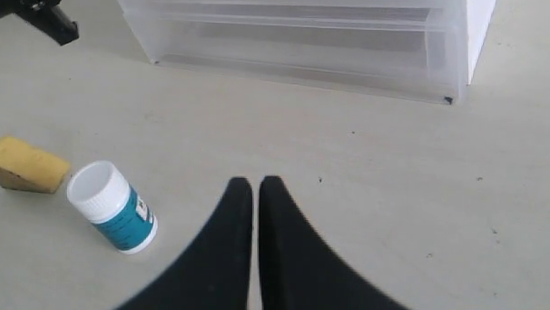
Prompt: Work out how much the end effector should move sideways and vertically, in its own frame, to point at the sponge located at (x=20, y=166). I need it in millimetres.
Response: Left by 220 mm, down by 144 mm.

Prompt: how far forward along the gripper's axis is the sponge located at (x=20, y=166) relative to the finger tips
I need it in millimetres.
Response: 274 mm.

